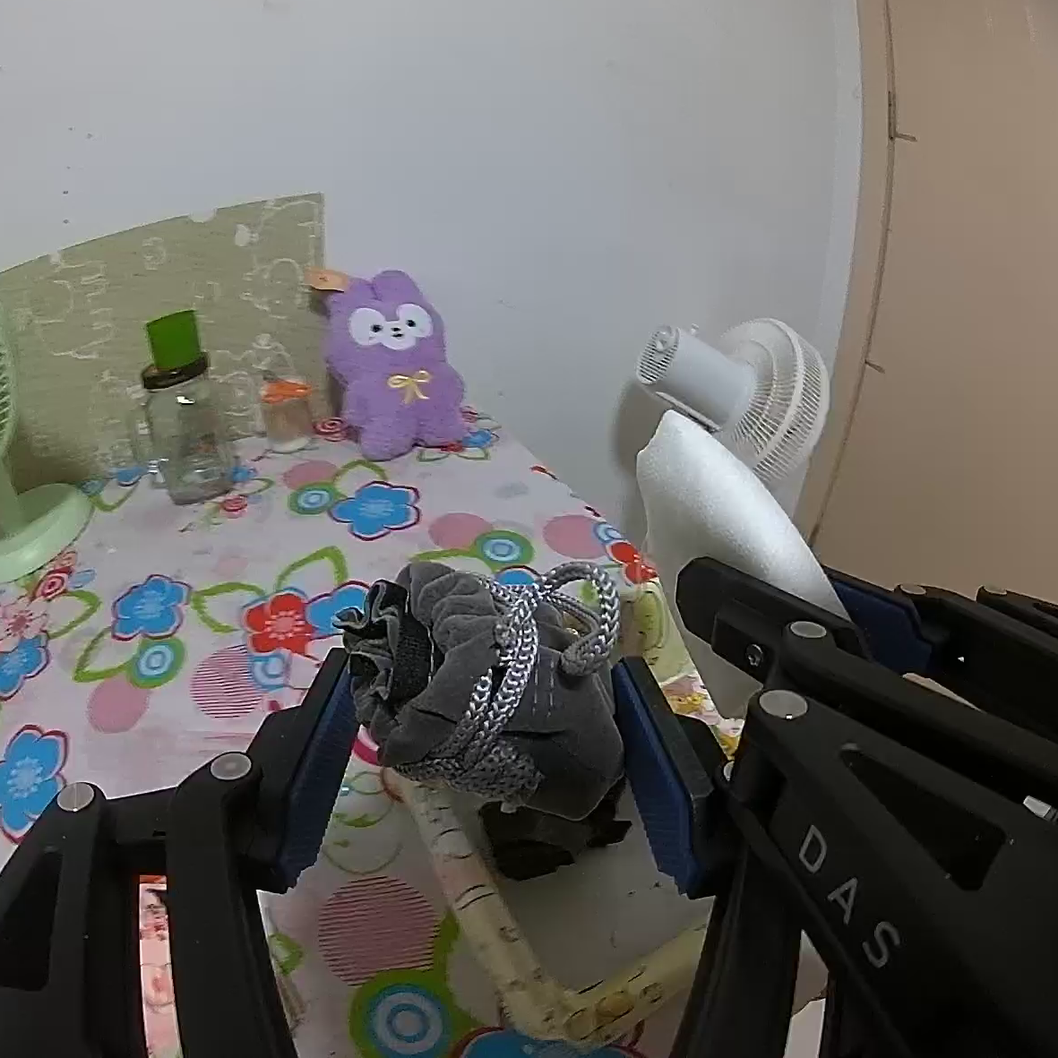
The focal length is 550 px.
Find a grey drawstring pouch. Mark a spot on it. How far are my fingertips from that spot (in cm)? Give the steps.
Where the fingertips would meet: at (481, 662), depth ≈ 13.1 cm
Grey drawstring pouch: at (478, 687), depth ≈ 8.7 cm
Forward = object depth − fingertip depth = 8.7 − 13.1 = -4.4 cm
Right of the fingertips ≈ 0.0 cm
Down from the fingertips ≈ -0.7 cm
Straight-line distance = √(forward² + right² + down²) = √((-4.4)² + 0.0² + (-0.7)²) = 4.5 cm
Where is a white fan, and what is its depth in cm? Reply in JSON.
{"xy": [757, 388], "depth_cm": 69.1}
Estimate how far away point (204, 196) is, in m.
0.474
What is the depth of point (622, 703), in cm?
9.8
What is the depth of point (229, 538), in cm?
45.8
